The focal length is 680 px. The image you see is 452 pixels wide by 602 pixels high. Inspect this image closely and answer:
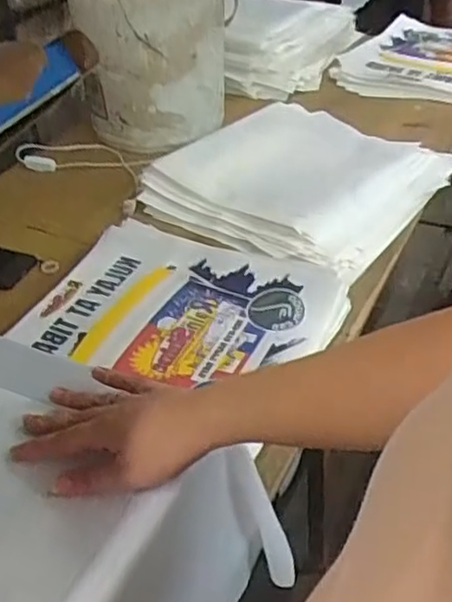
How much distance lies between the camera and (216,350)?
2.673 feet

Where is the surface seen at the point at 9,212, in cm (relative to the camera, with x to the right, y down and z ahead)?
(-34.0, -14.0, 107.3)

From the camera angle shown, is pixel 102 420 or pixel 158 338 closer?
pixel 102 420

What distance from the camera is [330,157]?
1.126 m

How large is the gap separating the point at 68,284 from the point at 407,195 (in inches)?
22.16

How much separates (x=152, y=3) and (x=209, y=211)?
338 millimetres

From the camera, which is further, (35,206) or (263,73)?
(263,73)

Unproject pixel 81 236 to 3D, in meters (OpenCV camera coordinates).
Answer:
(-0.220, -0.099, 1.043)

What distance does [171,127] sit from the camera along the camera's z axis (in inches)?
48.07

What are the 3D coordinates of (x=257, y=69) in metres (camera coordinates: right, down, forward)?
(0.065, -0.474, 1.378)

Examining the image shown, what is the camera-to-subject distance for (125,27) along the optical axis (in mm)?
1083

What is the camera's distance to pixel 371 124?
1500 millimetres

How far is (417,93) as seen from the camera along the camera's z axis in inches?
56.04

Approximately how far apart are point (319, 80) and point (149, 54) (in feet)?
1.528

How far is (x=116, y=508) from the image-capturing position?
1.590 ft

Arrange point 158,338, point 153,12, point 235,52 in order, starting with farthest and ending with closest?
point 235,52 > point 153,12 > point 158,338

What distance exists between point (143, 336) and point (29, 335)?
147mm

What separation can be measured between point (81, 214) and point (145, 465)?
2.266ft

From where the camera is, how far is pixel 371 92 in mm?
1450

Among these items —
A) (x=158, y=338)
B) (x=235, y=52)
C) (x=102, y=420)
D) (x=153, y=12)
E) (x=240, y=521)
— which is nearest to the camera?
(x=102, y=420)

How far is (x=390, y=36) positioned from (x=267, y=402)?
1.395 meters

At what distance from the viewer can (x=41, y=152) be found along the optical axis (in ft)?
4.023
